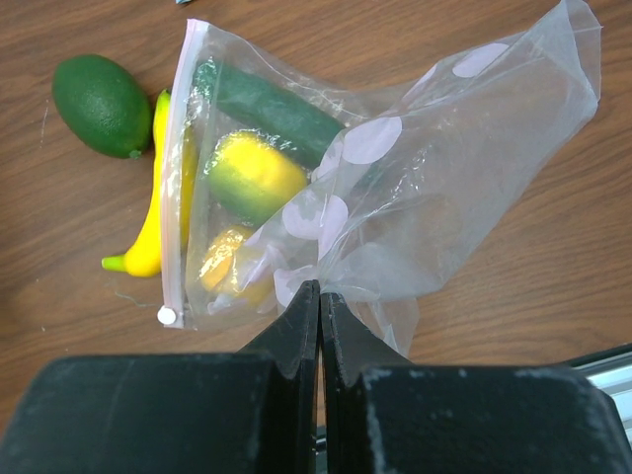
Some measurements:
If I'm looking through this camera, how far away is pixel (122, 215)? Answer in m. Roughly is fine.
Roughly 0.35 meters
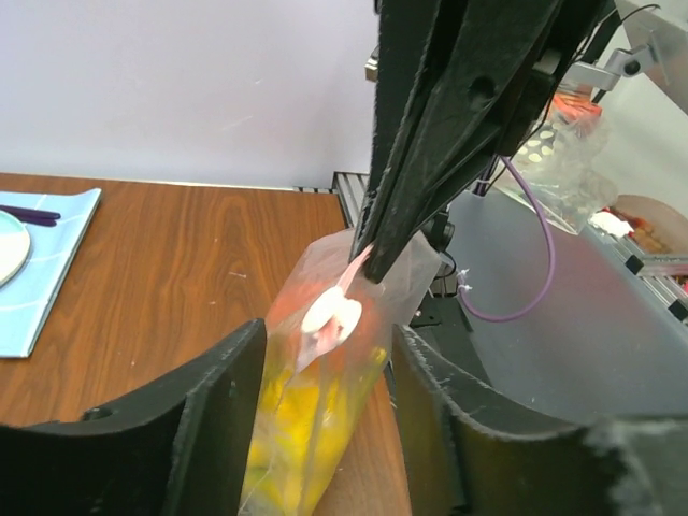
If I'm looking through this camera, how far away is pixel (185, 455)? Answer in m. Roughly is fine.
Roughly 0.07 meters
